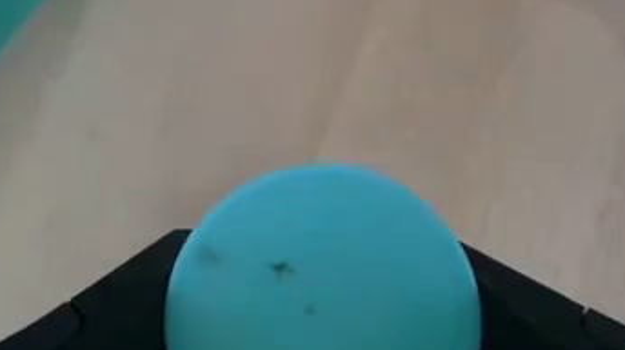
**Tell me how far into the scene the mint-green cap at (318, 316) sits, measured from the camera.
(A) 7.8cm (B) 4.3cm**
A

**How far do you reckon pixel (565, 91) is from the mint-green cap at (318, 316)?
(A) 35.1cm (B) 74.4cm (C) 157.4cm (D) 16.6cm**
D

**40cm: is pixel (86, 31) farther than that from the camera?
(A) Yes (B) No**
B

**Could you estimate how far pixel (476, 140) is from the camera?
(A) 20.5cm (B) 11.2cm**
A

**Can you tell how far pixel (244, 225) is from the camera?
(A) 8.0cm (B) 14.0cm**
A

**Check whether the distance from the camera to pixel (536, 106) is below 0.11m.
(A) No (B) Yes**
A

